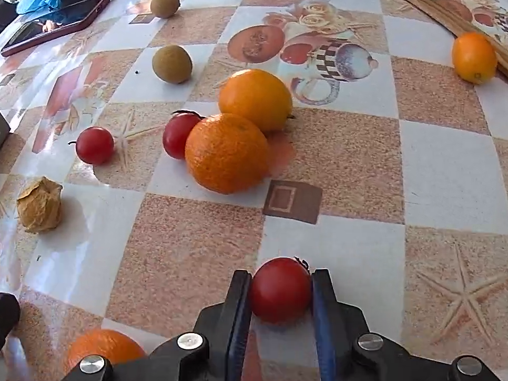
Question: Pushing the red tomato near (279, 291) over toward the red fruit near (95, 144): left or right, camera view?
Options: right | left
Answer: left

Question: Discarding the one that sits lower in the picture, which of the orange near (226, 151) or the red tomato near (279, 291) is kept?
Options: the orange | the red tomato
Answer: the orange

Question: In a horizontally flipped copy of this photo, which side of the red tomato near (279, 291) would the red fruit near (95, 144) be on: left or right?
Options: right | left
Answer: right

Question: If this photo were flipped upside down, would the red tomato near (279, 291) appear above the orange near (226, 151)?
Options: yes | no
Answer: yes

